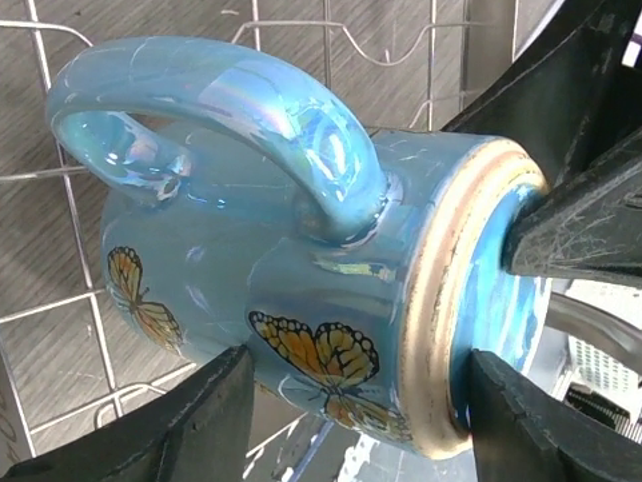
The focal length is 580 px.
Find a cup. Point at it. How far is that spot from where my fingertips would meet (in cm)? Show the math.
Where the fingertips would meet: at (357, 353), depth ≈ 14.9 cm
Cup: at (255, 267), depth ≈ 13.7 cm
Forward = object depth − fingertip depth = 13.7 − 14.9 = -1.2 cm
Right of the fingertips ≈ -2.4 cm
Down from the fingertips ≈ -2.2 cm
Straight-line distance = √(forward² + right² + down²) = √((-1.2)² + (-2.4)² + (-2.2)²) = 3.5 cm
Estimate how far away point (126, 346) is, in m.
0.251
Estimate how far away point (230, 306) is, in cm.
14.2
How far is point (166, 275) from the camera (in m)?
0.153
